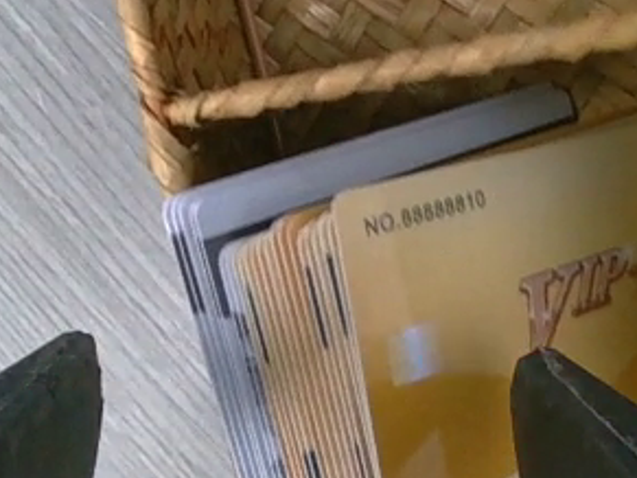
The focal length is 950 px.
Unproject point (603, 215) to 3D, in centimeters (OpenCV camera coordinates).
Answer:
(5.2, -0.4, 17.2)

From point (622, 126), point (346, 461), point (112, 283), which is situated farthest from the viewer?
point (112, 283)

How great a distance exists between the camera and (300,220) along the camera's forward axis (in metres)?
0.145

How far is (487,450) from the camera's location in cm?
15.7

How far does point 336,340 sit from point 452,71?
46 mm

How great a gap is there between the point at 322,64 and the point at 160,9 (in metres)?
0.051

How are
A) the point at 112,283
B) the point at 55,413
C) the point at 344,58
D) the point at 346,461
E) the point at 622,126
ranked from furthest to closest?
the point at 112,283 > the point at 344,58 > the point at 622,126 > the point at 346,461 > the point at 55,413

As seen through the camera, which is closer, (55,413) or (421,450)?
(55,413)

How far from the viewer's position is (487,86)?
18.9 centimetres

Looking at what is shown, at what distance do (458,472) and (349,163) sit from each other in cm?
5.3

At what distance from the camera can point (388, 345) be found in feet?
0.482

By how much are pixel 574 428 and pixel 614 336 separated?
66mm

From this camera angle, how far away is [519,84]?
188mm

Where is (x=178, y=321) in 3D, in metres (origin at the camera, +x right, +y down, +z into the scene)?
(-0.033, 0.019, 0.221)

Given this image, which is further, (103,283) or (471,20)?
(103,283)

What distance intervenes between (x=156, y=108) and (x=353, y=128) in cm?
5.4

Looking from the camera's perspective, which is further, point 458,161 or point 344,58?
point 344,58

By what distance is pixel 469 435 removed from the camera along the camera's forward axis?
15.5 cm

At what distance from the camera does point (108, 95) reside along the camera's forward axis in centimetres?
21.4

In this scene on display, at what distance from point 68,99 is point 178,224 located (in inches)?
3.14

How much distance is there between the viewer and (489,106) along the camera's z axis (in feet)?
0.568

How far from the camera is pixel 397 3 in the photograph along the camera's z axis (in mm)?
195

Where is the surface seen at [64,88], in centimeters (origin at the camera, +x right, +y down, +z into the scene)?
(-5.8, -3.4, 21.6)
